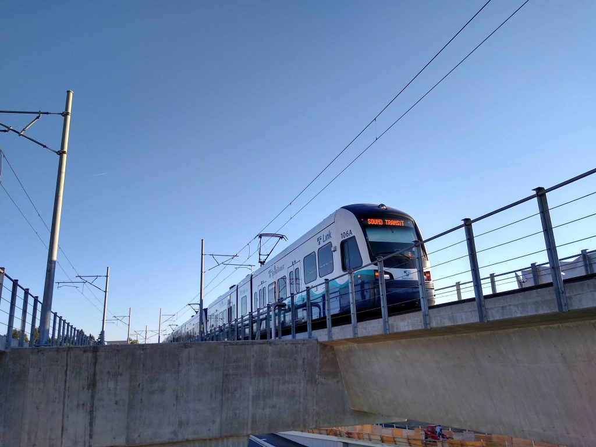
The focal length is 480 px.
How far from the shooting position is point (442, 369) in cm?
840

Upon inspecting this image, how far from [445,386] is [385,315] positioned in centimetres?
156

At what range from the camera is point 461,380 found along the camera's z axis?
808 centimetres

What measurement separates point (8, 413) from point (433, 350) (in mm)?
7738

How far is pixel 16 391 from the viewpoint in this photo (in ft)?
29.3

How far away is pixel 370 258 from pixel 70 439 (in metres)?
7.77

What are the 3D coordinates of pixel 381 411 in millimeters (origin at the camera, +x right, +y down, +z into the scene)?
(1780, 4001, 10320)

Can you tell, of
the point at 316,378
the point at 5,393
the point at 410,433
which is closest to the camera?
the point at 5,393

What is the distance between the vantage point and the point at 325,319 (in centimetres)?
1374

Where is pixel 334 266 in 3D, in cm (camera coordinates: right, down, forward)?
(104, 124, 1387)

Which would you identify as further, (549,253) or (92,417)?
(92,417)

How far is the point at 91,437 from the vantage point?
923 centimetres

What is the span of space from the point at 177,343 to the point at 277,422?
2.84 metres

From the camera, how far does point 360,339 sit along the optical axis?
10086mm

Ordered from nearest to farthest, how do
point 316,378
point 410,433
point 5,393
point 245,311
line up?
point 5,393 < point 316,378 < point 245,311 < point 410,433

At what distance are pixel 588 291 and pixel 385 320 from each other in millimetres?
3970

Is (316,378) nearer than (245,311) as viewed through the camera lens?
Yes

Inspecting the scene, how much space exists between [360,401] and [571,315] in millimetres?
6324

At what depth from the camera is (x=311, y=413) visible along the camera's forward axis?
11086 millimetres

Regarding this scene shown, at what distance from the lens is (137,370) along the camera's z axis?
9758 millimetres

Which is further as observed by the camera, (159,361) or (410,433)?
(410,433)

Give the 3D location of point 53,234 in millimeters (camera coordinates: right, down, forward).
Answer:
(-6322, 293, 12508)

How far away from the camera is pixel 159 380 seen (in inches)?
390
